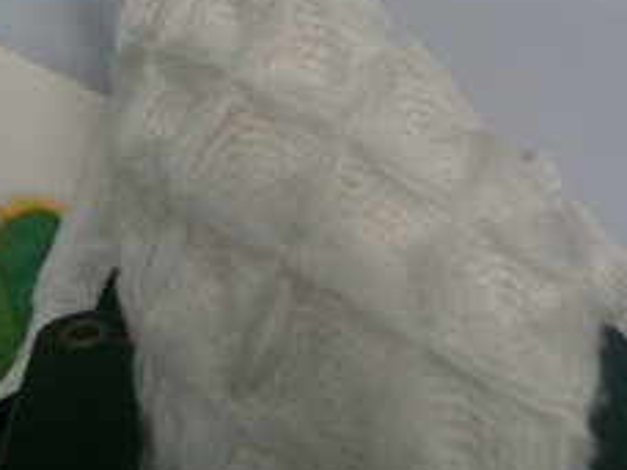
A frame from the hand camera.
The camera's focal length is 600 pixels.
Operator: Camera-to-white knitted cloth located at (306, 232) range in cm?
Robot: The white knitted cloth located at (306, 232) sits about 6.4 centimetres away.
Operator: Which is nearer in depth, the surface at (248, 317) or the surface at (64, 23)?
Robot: The surface at (248, 317) sits closer.
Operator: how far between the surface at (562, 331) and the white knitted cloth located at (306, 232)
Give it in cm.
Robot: Looks like 3.0 centimetres.
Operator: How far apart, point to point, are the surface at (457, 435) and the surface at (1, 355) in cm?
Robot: I'd say 7.7 centimetres.
